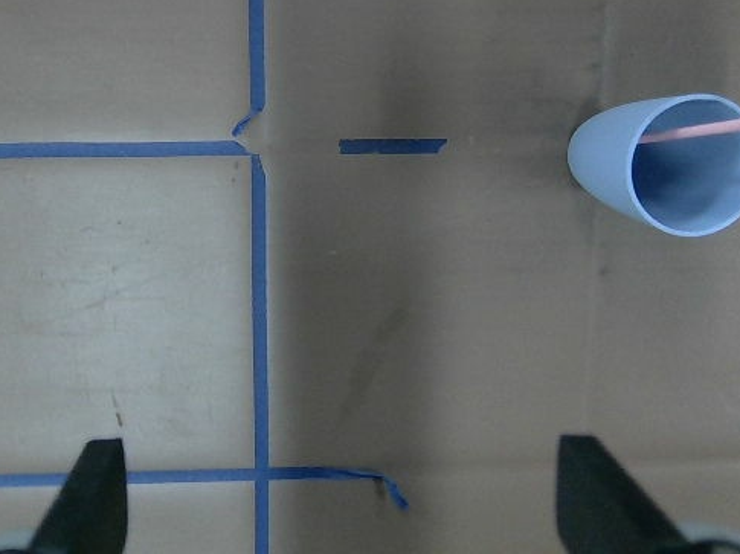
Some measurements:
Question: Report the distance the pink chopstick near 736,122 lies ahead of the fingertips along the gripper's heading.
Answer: 23.1cm.

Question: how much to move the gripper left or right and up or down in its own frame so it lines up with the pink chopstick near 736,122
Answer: 23.0cm to the right, 7.0cm up.

